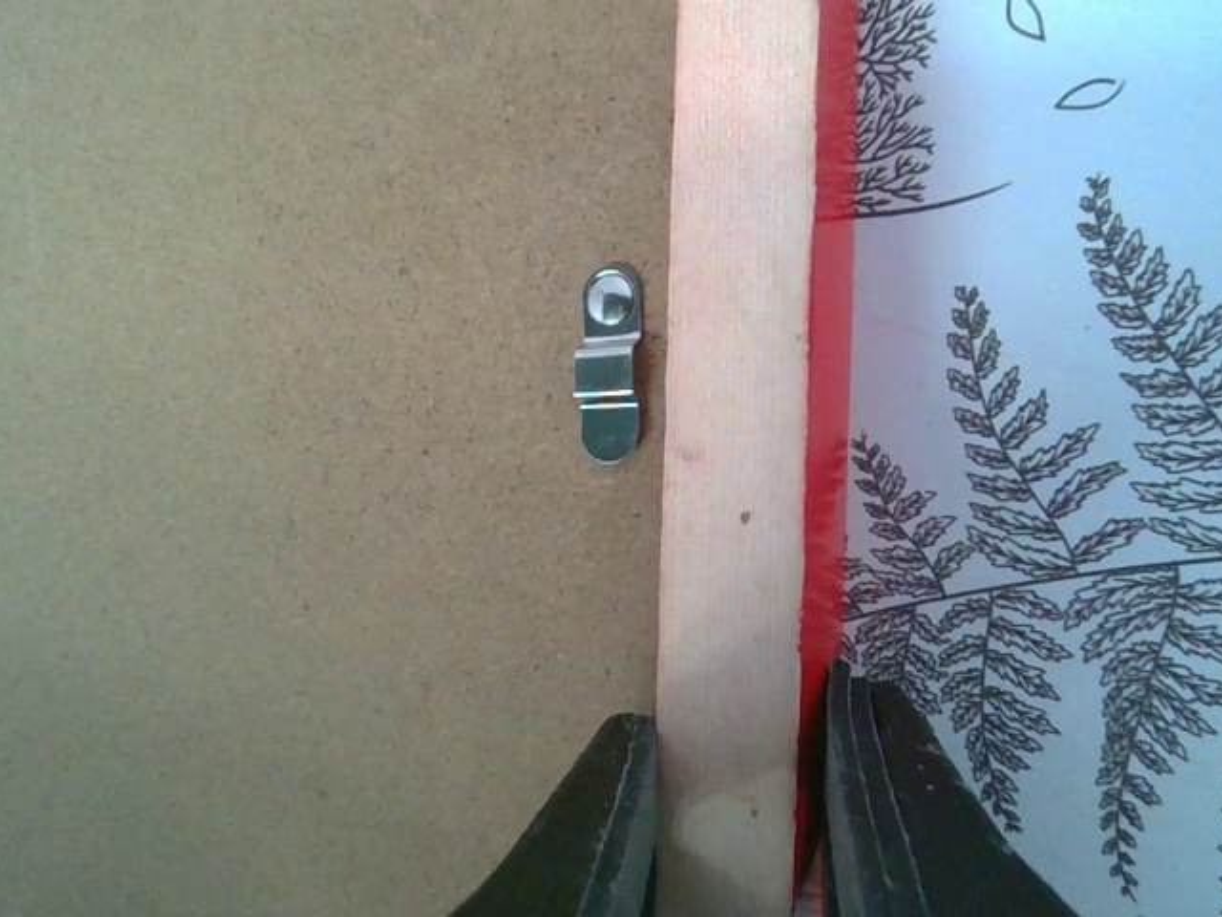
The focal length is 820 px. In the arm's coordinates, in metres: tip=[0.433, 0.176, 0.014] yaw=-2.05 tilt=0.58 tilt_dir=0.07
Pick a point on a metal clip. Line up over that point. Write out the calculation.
Metal clip: pixel (611, 297)
Going straight down, the gripper lands at: (730, 757)
Error right in the picture ~ -0.012 m
Error up in the picture ~ 0.053 m
Picture right, in the arm's axes = (cos(yaw), sin(yaw)) = (cos(-2.05), sin(-2.05)) = (-0.461, -0.887)
Picture up, in the arm's axes = (-sin(yaw), cos(yaw)) = (0.887, -0.461)
Move = error right * picture right + error up * picture up = -0.012 * (-0.461, -0.887) + 0.053 * (0.887, -0.461) = (0.053, -0.014) m
Target = tip + move = (0.433, 0.176) + (0.053, -0.014) = (0.486, 0.162) m
Distance to move = sqrt(0.053**2 + (-0.014)**2) = 0.055 m
Already lined up (within 0.02 m)? 0.055 >= 0.02, so no
